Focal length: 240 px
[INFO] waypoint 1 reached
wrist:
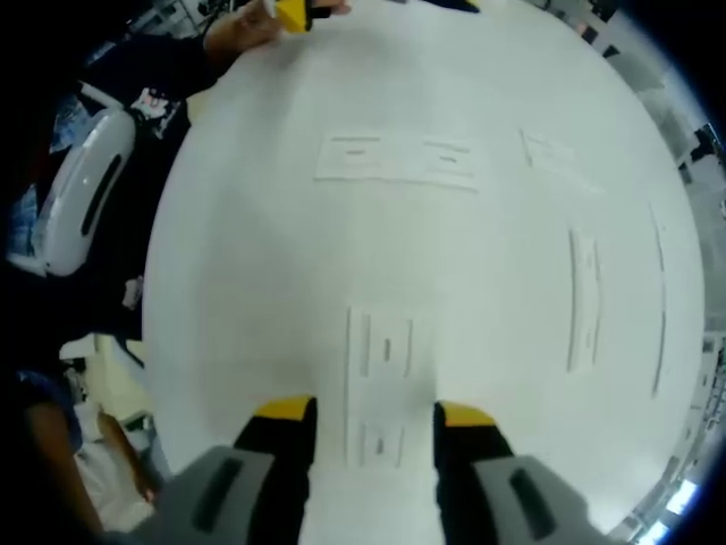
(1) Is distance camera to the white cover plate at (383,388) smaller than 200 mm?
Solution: yes
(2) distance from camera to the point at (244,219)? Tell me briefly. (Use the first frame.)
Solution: I'd say 126 mm.
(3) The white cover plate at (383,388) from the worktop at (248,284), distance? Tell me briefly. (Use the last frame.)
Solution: My estimate is 94 mm.
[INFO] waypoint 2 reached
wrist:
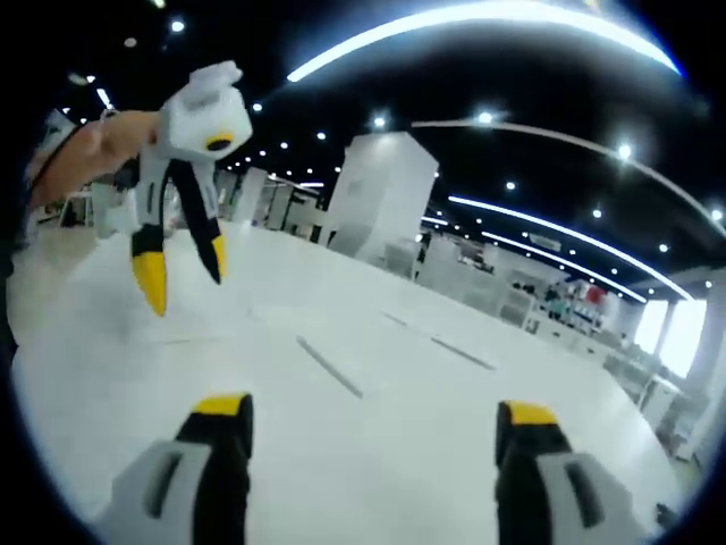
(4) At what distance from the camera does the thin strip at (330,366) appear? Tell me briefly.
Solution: Depth: 214 mm.
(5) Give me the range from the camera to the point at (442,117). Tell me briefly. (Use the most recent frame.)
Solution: Its depth is about 2377 mm.
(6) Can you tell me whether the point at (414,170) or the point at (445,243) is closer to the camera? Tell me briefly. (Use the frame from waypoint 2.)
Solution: That would be the point at (445,243).
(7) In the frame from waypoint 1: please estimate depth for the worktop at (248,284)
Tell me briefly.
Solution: Roughly 122 mm.
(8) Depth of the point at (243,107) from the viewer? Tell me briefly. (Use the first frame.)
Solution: Approximately 134 mm.
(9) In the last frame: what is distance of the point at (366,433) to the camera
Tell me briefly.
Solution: About 142 mm.
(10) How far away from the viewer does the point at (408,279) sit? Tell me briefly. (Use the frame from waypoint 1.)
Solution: That's 123 mm.
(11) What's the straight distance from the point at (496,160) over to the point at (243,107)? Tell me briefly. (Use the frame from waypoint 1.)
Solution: Approximately 202 mm.
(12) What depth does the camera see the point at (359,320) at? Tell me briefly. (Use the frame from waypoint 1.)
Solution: About 121 mm.
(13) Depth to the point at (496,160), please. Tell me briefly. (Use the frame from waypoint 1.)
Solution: 129 mm, roughly.
